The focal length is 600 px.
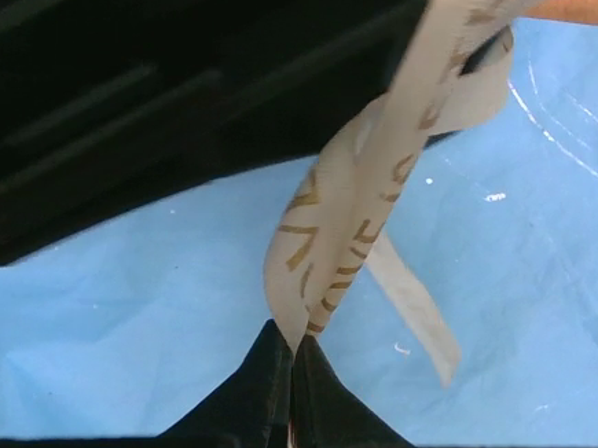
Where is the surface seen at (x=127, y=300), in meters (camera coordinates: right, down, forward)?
(-0.069, 0.031, 0.235)

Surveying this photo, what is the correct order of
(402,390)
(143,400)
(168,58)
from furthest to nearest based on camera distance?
1. (143,400)
2. (402,390)
3. (168,58)

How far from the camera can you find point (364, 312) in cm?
22.6

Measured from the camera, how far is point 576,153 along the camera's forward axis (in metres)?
0.205

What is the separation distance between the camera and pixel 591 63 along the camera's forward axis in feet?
0.652

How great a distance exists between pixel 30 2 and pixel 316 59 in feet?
0.122

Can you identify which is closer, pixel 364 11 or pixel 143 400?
pixel 364 11

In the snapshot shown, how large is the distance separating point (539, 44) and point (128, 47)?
16.6cm

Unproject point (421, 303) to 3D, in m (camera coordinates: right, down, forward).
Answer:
(0.046, 0.030, 0.221)

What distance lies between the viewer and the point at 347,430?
0.269 ft

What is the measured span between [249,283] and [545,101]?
12.5cm

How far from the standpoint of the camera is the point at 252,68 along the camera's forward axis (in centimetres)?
8.4

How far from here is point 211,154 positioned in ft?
0.341

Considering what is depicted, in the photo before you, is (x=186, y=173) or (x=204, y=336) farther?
(x=204, y=336)

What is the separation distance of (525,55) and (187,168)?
149mm

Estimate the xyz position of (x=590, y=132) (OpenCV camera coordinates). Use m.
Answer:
(0.098, -0.031, 0.202)

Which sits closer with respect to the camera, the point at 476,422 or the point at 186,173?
the point at 186,173

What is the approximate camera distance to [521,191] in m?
0.211

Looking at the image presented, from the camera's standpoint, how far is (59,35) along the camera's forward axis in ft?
0.234

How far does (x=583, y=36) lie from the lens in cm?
19.9

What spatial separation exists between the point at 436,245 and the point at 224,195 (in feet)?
0.263

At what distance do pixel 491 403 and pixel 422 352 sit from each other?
0.105 feet

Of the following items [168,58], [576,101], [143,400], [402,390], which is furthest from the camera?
[143,400]
